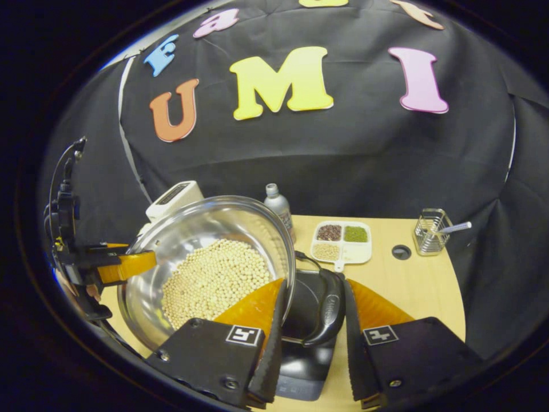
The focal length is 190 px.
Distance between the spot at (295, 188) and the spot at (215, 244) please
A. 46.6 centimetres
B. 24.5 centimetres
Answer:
A
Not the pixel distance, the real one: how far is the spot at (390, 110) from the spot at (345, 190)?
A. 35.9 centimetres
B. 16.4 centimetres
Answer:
A
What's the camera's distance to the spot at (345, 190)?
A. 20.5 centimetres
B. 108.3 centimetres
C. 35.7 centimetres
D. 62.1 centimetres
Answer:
D
